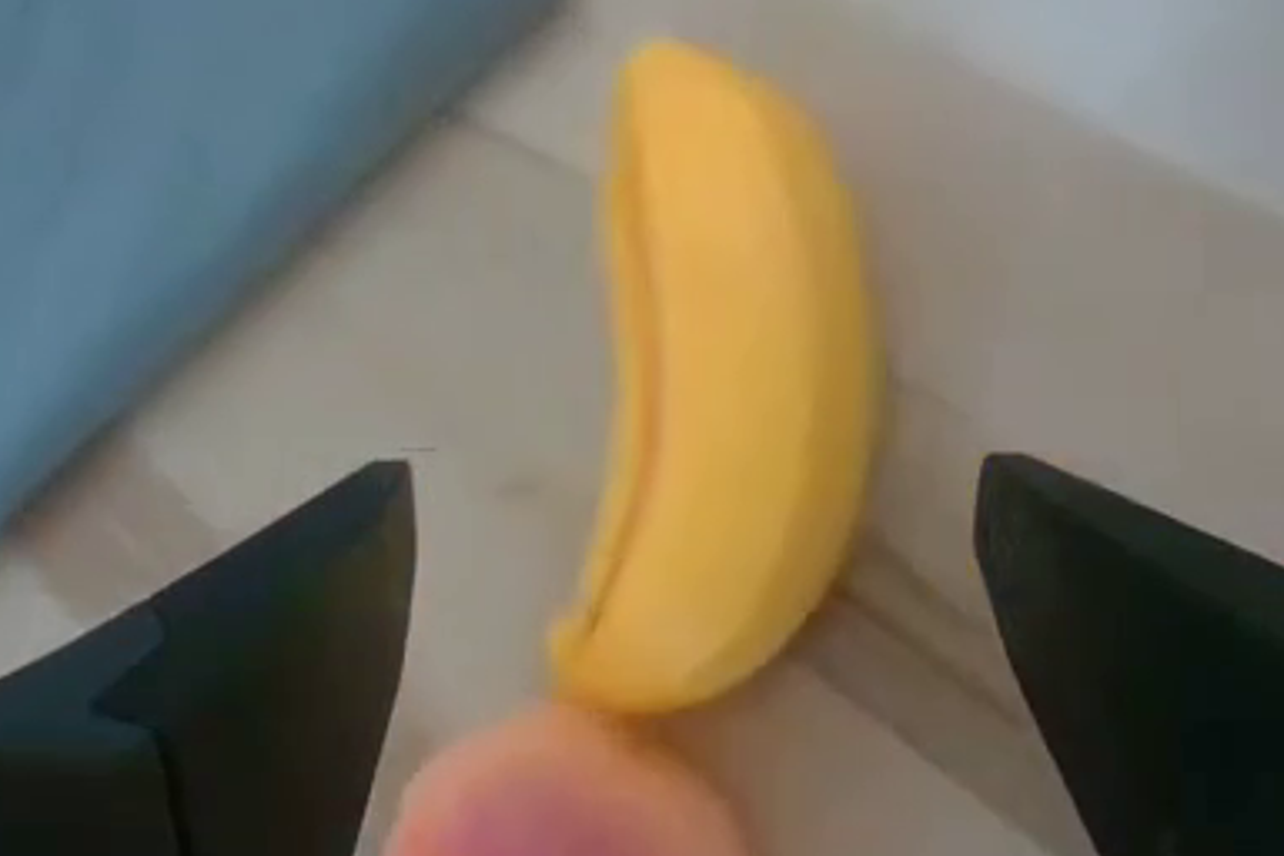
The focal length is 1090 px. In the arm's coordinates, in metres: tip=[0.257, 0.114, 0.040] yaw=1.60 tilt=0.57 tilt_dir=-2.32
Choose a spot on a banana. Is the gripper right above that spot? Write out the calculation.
Banana: pixel (737, 272)
Where the gripper would land: (776, 468)
Offset right in the picture ≈ -0.004 m
Offset up in the picture ≈ 0.024 m
Picture right, in the arm's axes = (cos(yaw), sin(yaw)) = (cos(1.60), sin(1.60)) = (-0.029, 1.000)
Picture up, in the arm's axes = (-sin(yaw), cos(yaw)) = (-1.000, -0.029)
Move = offset right × picture right + offset up × picture up = -0.004 × (-0.029, 1.000) + 0.024 × (-1.000, -0.029) = (-0.024, -0.005) m
Goal = tip + move = (0.257, 0.114) + (-0.024, -0.005) = (0.233, 0.109) m
Length of the move = √((-0.024)² + (-0.005)²) = 0.025 m
Lined up (within 0.02 m)? 0.025 ≥ 0.02, so no
